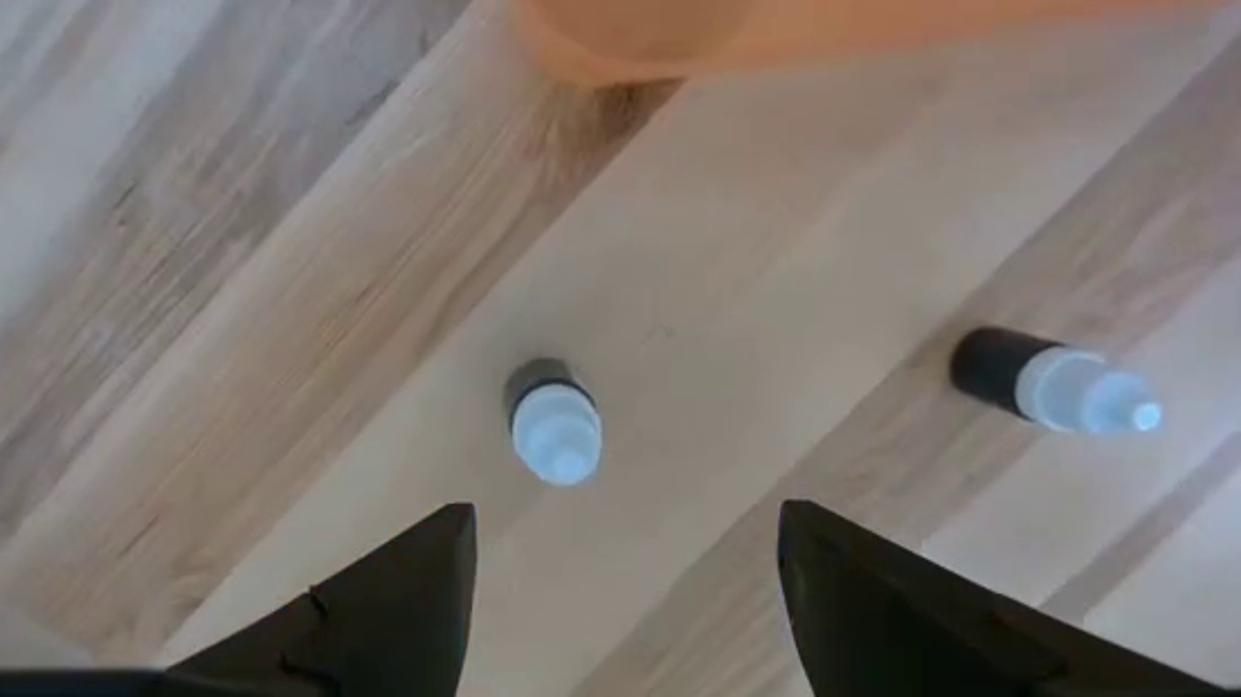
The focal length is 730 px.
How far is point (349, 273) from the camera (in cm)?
16.6
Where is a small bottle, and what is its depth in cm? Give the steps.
Position in the image: (1028, 374)
Edges: (955, 356), (1162, 417)
Size in pixels = sqrt((1162 - 955)**2 + (417 - 356)**2) = 216 px
True size ~ 4.7 cm
Distance from the camera = focal length * true size / size in pixels = 730 * 4.7 / 216 = 15.9 cm
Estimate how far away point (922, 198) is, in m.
0.177
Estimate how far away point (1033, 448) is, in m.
0.201
